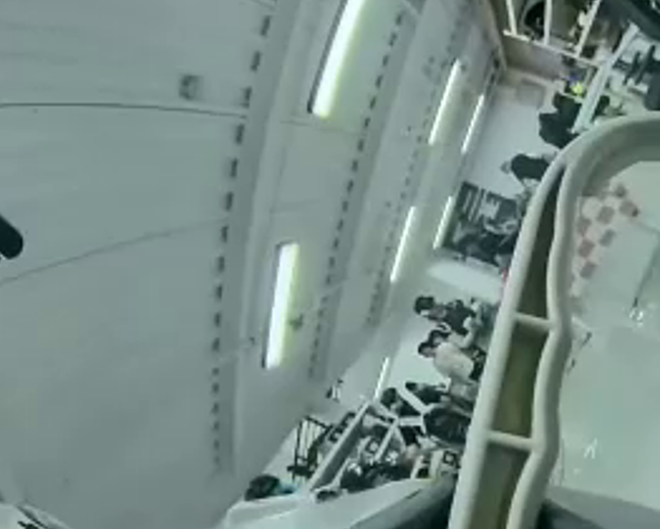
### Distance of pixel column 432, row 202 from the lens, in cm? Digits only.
489.5

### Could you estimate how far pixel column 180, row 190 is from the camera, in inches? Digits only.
96.2

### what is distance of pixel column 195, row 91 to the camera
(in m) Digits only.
2.225

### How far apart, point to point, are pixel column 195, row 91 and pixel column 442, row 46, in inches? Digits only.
140.3

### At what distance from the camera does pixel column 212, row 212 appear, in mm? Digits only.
2762

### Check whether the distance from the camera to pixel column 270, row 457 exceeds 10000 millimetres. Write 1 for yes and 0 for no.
0

